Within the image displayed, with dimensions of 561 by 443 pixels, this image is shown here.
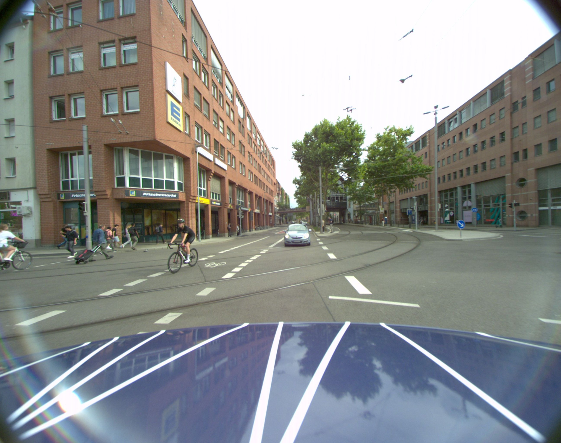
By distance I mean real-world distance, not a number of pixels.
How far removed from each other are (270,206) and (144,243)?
3782cm

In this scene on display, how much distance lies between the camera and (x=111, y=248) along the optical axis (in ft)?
40.3

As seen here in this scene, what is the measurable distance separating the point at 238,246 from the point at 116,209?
9269 mm

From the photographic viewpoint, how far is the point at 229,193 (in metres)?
25.6

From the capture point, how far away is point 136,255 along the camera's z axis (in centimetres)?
1191

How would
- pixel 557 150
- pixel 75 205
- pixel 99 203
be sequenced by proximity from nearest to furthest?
pixel 99 203, pixel 75 205, pixel 557 150

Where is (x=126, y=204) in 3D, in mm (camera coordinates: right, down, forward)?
(-13268, -1635, 16850)

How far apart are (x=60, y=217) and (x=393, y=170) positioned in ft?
134

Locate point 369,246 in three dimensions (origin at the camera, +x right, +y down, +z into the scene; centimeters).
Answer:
(538, 143, 1209)

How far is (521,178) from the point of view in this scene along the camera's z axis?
80.2 ft

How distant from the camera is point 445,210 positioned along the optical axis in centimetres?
3814

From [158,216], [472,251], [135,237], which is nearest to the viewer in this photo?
[472,251]

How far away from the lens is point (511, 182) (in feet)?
83.2

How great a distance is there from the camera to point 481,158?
96.4 ft

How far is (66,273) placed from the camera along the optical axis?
7.47 m

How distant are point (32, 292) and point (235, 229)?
23.3 meters

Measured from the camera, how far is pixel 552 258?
24.0 ft

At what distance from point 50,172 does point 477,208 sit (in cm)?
5060

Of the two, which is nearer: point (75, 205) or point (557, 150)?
point (75, 205)

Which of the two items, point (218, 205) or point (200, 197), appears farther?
point (218, 205)

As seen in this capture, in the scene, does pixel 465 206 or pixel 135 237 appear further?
pixel 465 206

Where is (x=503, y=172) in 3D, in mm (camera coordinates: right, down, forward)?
(29517, -6783, 26220)

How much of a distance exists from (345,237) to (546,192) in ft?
78.3
